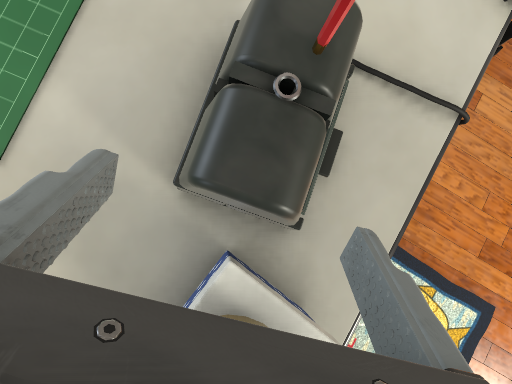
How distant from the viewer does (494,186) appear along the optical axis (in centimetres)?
126.9

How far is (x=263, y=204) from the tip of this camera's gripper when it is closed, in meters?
0.07

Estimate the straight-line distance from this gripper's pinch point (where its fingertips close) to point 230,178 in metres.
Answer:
0.07

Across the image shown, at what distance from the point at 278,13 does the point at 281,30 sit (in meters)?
0.01

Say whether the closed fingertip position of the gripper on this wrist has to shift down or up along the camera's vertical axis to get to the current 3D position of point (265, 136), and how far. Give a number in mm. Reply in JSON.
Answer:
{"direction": "up", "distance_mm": 45}

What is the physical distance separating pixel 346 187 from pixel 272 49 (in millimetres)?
181

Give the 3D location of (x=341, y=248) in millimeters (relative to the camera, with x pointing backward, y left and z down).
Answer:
(-349, -90, 60)

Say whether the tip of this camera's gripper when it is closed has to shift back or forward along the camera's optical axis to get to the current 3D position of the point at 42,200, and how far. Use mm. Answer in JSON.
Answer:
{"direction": "back", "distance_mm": 56}

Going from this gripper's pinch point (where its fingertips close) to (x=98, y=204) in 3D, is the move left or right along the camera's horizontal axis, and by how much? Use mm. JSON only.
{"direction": "left", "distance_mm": 54}

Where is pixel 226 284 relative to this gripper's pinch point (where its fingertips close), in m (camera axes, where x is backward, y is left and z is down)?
(-0.064, 0.011, 0.052)

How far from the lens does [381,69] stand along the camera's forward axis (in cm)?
37.3

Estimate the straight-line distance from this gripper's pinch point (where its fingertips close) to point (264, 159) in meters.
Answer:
0.07

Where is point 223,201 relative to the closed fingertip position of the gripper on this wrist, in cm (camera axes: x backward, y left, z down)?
(-12.1, 1.9, 0.0)

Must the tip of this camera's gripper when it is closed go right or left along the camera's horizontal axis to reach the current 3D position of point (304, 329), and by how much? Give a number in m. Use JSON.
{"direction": "right", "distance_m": 0.040}

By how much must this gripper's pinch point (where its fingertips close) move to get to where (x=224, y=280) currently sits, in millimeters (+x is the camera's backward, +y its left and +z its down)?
(-64, 12, 50)

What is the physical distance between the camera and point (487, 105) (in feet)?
4.25

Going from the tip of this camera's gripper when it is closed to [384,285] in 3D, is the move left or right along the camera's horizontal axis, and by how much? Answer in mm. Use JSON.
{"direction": "right", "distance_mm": 56}

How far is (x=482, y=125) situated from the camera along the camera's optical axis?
128.7cm

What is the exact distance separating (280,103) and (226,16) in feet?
0.64

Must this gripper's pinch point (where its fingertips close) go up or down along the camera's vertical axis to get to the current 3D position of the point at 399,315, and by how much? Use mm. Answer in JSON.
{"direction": "down", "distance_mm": 33}
